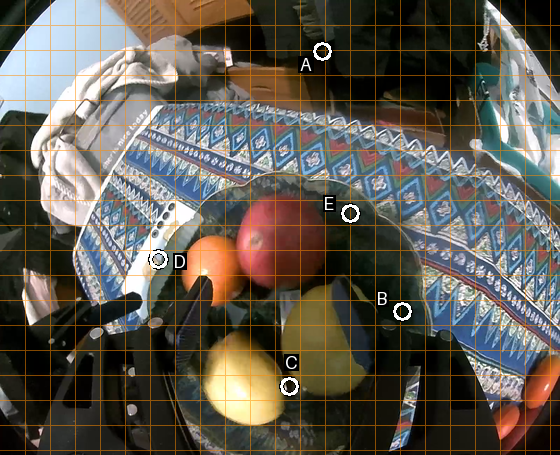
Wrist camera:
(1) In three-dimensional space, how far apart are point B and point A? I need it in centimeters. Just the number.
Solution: 49
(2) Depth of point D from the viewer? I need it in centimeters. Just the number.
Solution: 25
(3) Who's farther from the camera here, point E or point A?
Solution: point A
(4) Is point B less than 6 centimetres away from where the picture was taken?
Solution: Nope.
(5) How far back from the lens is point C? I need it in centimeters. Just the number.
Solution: 15
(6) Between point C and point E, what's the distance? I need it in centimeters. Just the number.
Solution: 17
